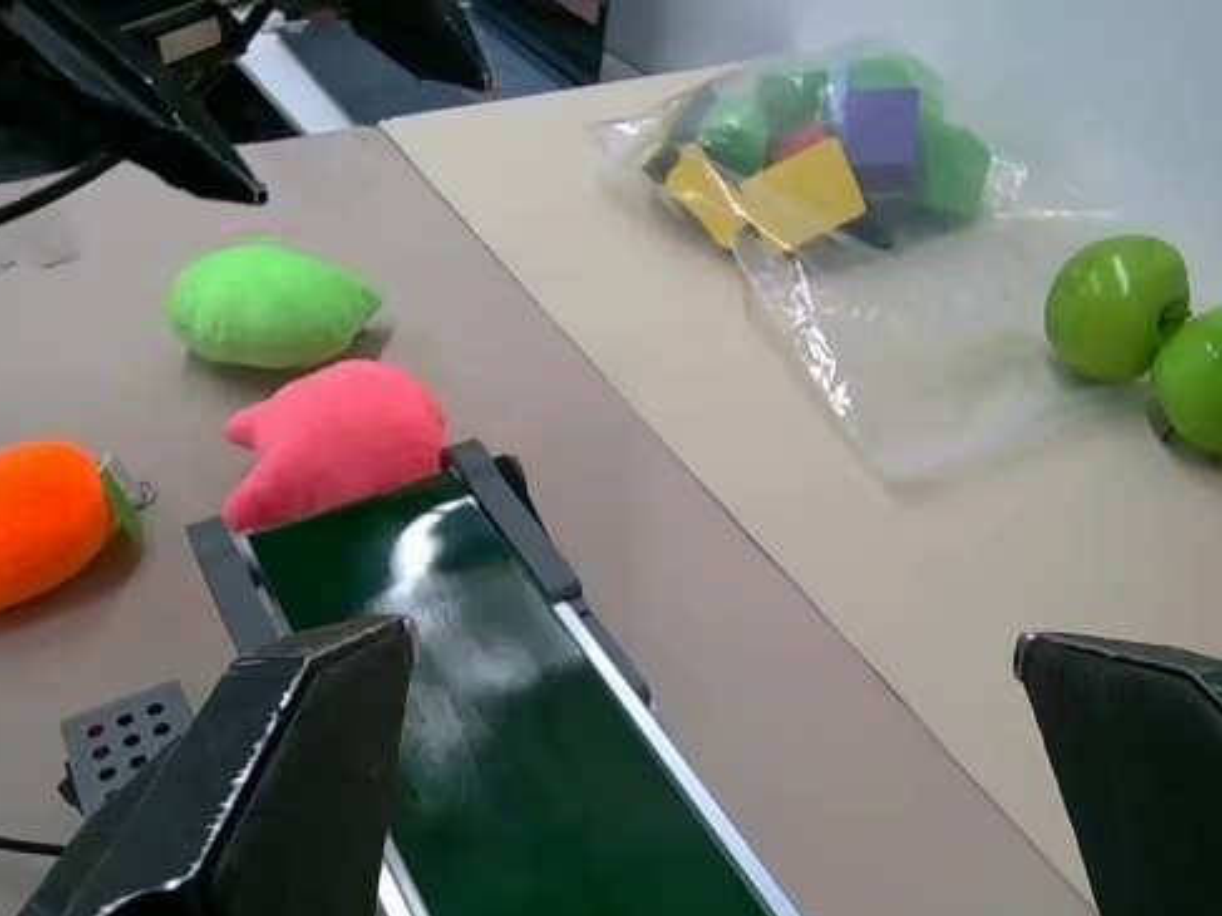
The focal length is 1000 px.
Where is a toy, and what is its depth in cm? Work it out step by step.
Location: (257, 302)
Edge pixels: (169, 304), (380, 304)
Size in pixels = 380 − 169 = 211 px
Real size ≈ 10.2 cm
Depth = focal length × real size ÷ size in pixels = 1000 × 10.2 ÷ 211 = 48.3 cm
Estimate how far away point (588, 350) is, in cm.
55.7
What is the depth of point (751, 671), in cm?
40.4
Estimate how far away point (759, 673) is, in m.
0.403
